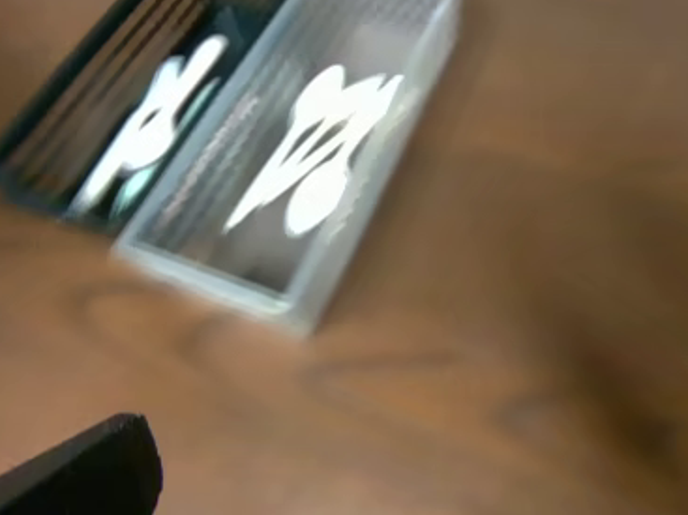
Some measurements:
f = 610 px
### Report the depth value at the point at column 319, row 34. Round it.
22 inches

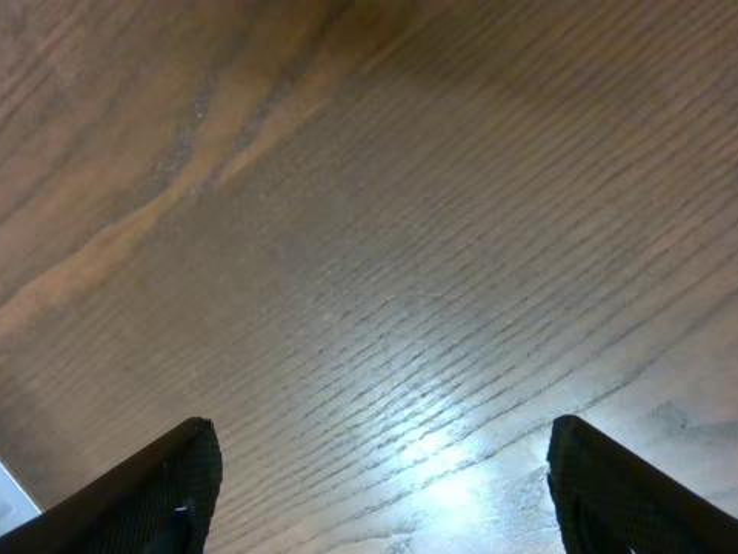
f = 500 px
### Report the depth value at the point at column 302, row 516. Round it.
10 inches

